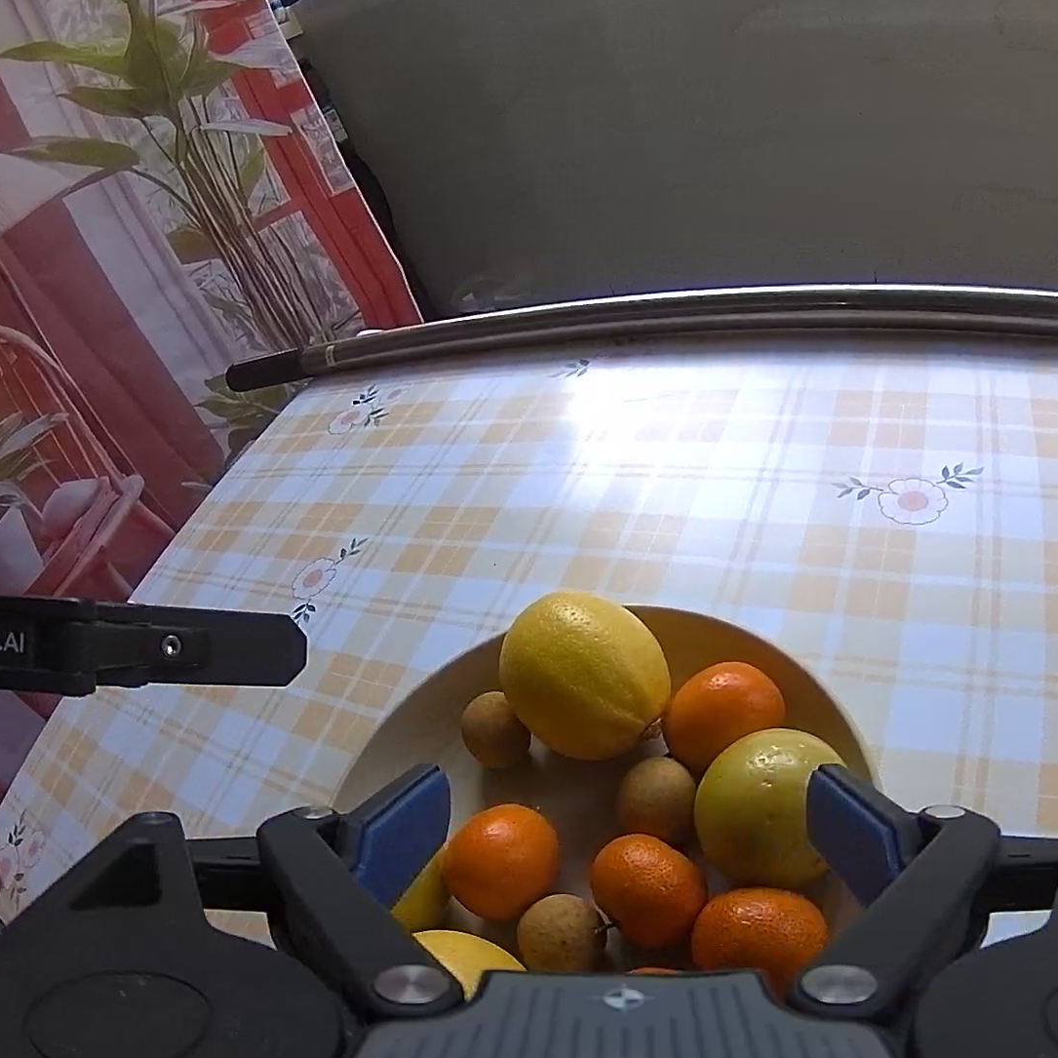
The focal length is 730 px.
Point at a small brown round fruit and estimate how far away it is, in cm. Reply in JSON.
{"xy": [495, 727], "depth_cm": 26.3}
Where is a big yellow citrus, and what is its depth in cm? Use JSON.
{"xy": [583, 674], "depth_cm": 22.9}
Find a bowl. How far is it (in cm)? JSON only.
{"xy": [396, 732], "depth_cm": 27.3}
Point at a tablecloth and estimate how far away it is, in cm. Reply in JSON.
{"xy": [1020, 586], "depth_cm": 26.0}
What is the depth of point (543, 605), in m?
0.248
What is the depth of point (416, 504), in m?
0.413
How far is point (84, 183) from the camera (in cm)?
57.1
